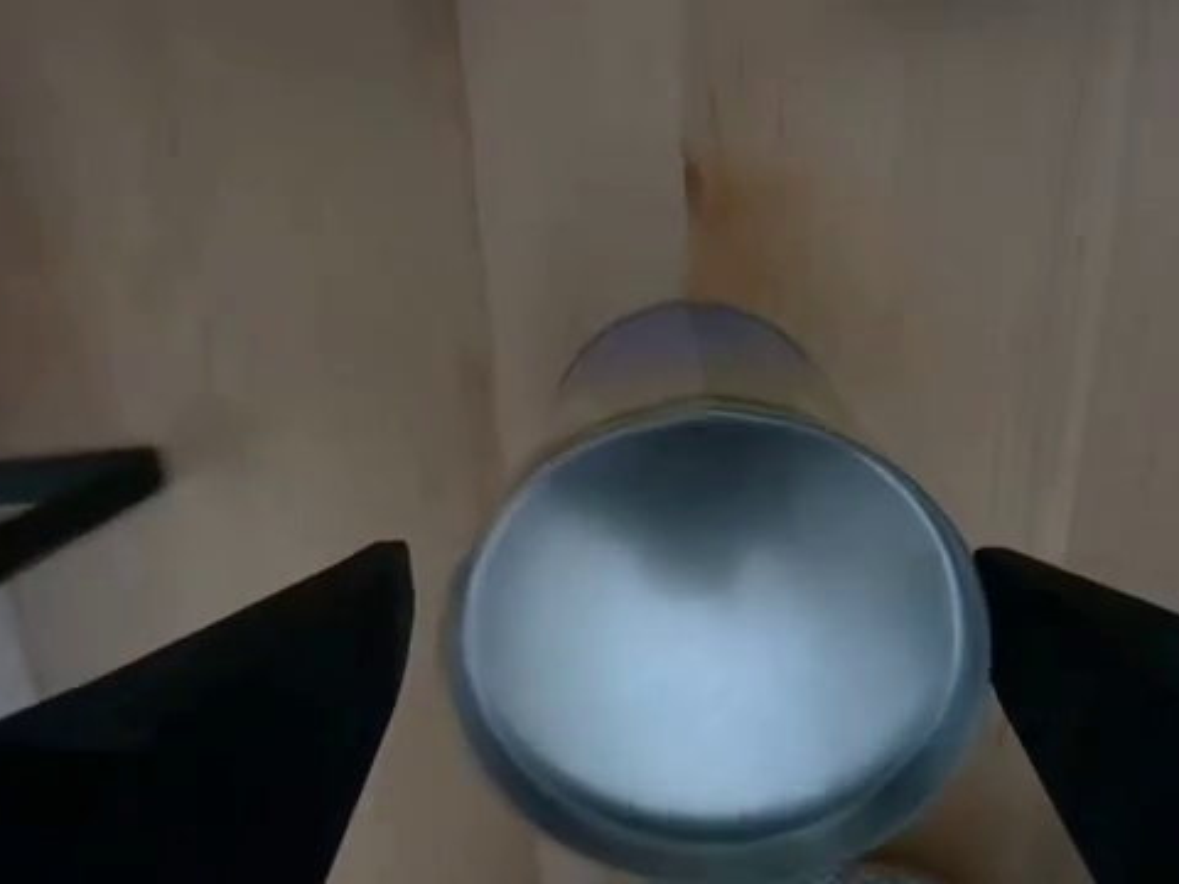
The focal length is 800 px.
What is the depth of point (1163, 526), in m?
0.190
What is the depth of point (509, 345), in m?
0.182
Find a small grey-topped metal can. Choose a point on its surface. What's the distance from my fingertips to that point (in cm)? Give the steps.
Where the fingertips would meet: at (708, 587), depth ≈ 11.0 cm
Small grey-topped metal can: at (718, 624), depth ≈ 9.4 cm
Ahead = object depth − fingertip depth = 9.4 − 11.0 = -1.6 cm
Right of the fingertips ≈ 0.0 cm
Down from the fingertips ≈ 0.2 cm
Total distance = √(ahead² + right² + down²) = √((-1.6)² + 0.0² + 0.2²) = 1.6 cm
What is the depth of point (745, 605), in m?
0.094
